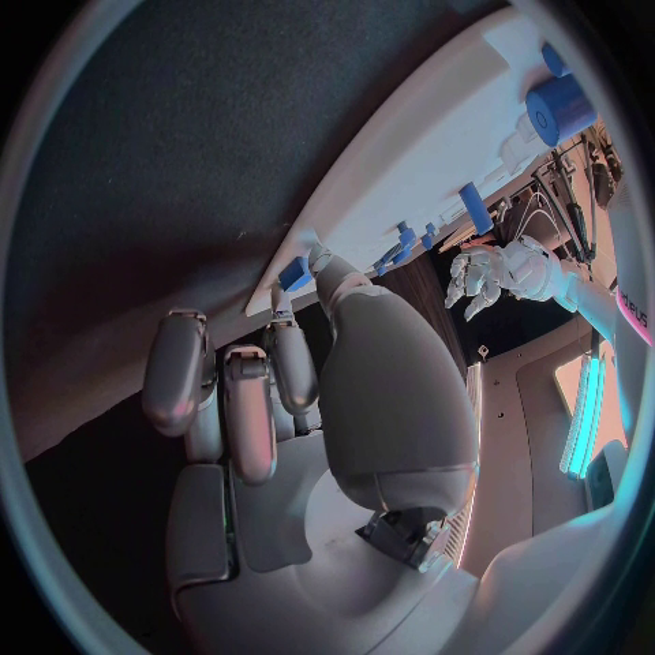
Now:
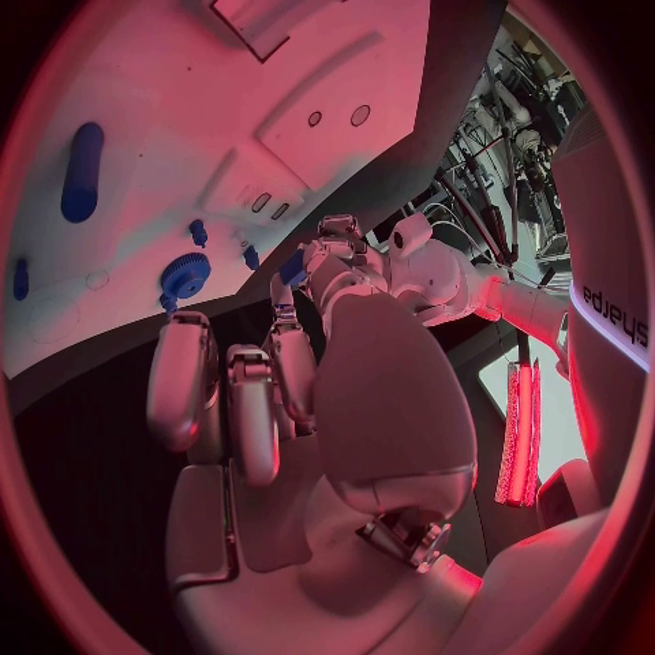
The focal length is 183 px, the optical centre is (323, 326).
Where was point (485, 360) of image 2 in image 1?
[561, 359]
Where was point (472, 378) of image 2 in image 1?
[547, 375]
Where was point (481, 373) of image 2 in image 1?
[556, 371]
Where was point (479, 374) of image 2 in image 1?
[555, 372]
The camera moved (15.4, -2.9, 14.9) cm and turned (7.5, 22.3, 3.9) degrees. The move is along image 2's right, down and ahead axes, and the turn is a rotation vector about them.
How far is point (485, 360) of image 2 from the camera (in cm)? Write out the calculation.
In image 1: (561, 359)
Lens distortion: too large to triangulate
Estimated depth ~ 187.2 cm
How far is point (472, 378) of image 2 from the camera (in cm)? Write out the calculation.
In image 1: (547, 375)
Lens distortion: too large to triangulate
Estimated depth ~ 186.3 cm
